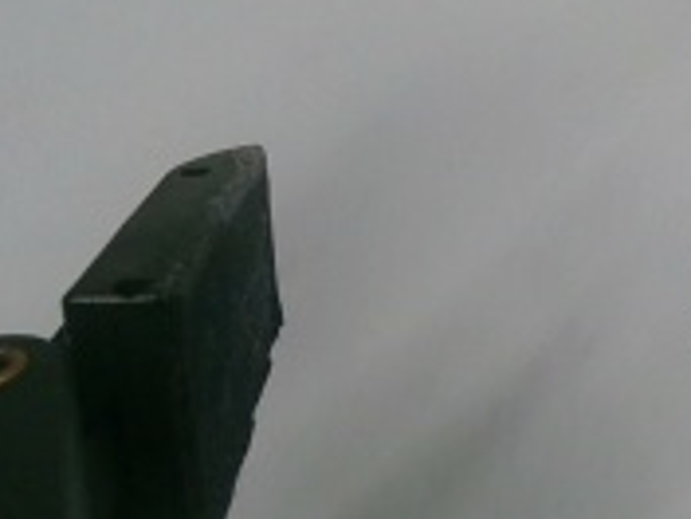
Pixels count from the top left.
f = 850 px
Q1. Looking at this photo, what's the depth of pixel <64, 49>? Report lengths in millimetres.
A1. Approx. 186 millimetres.

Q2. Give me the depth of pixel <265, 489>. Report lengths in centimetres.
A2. Approx. 14.9 centimetres.

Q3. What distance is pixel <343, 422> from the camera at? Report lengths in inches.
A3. Approx. 6.0 inches.

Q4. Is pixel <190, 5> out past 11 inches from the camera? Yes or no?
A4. No.

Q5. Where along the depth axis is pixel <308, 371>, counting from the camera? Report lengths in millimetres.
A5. Approx. 155 millimetres.

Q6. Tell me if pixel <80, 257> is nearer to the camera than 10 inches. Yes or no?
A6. Yes.

